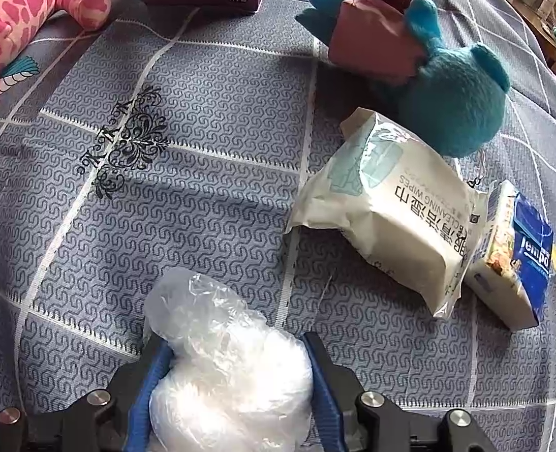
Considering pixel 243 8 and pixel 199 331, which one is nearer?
pixel 199 331

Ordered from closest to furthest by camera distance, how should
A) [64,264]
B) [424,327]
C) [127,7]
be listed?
1. [64,264]
2. [424,327]
3. [127,7]

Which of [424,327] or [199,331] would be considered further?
[424,327]

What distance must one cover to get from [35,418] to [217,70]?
8.14 inches

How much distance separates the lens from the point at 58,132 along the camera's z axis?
0.447 feet

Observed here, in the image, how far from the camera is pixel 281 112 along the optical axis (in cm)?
17.6

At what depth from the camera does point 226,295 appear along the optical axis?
10.4 cm

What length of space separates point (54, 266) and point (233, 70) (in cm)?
16.0

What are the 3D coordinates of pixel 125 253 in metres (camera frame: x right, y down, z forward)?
(-0.067, 0.011, 0.126)

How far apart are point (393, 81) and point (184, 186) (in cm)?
14.1

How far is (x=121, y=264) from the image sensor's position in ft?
0.403

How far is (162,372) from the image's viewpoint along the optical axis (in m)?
0.085

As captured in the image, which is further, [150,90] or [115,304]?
[150,90]

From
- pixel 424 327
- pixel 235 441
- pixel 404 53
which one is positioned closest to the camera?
pixel 235 441

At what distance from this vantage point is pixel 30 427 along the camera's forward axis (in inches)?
1.92

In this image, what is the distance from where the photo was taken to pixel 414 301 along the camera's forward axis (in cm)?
13.7

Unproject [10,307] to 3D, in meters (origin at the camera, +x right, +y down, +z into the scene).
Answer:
(-0.114, 0.033, 0.094)

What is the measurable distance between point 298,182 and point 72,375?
136 mm

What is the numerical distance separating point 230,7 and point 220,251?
0.733 feet

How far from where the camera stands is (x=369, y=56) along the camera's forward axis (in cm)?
16.7

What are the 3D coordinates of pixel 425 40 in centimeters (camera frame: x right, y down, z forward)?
(9.0, -11.0, 14.6)

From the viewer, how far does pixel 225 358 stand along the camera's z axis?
0.087 m
